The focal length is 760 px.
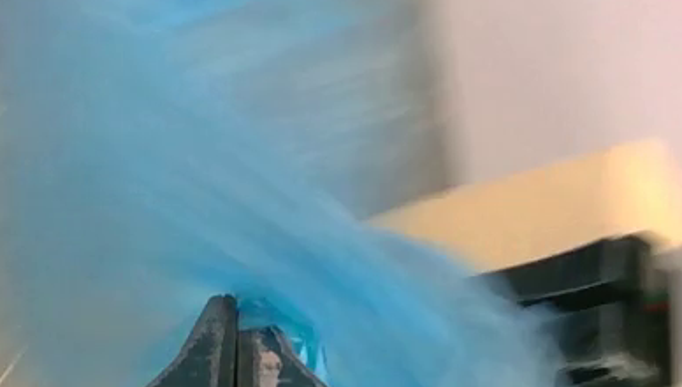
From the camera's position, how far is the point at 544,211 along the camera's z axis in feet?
1.702

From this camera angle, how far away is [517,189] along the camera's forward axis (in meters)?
0.544

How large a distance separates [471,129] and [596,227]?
48.3 centimetres

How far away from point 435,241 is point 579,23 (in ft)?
1.481

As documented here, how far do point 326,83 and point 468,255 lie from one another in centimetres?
27.9

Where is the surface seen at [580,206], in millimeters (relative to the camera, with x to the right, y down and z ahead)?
(151, 9, 505)

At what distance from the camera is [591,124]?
2.911 feet

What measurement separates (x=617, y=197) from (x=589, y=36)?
0.443m

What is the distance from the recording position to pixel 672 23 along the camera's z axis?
0.849 m

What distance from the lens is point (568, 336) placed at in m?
0.278

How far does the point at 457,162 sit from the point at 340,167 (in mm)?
267

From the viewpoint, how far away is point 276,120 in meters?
0.668

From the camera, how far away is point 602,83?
34.81 inches

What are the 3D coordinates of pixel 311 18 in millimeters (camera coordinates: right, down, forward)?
(-31, -171, 751)

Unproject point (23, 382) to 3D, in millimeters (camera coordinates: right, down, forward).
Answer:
(-183, 109, 415)

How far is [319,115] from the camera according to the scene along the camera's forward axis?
2.385ft

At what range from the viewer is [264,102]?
659mm
